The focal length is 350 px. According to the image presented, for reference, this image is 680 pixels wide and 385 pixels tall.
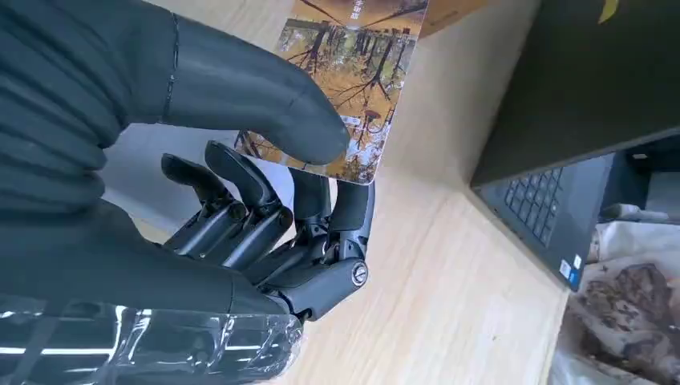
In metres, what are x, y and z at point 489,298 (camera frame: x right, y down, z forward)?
(0.159, 0.111, 0.370)

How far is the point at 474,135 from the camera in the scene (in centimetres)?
34.8

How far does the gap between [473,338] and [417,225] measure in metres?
0.148

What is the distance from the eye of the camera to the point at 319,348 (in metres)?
0.253

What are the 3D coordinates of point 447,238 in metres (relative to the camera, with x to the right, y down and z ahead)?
(0.101, 0.042, 0.331)

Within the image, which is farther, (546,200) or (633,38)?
(546,200)

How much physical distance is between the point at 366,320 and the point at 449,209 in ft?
0.429

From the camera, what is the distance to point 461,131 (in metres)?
0.337

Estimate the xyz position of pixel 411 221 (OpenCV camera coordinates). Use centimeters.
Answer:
(6.2, 2.3, 30.5)

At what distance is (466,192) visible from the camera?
343 mm

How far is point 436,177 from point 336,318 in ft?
0.506

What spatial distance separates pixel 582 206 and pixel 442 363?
26.9cm

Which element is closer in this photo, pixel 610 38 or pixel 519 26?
pixel 610 38

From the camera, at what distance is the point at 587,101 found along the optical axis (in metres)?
0.258

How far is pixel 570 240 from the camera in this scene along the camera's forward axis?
16.25 inches

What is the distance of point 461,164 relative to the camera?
338mm

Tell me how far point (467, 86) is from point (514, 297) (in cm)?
24.0

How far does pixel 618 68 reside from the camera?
0.246 metres

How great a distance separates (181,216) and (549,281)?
1.401ft

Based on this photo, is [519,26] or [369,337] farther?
[519,26]

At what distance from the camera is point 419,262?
1.024 feet
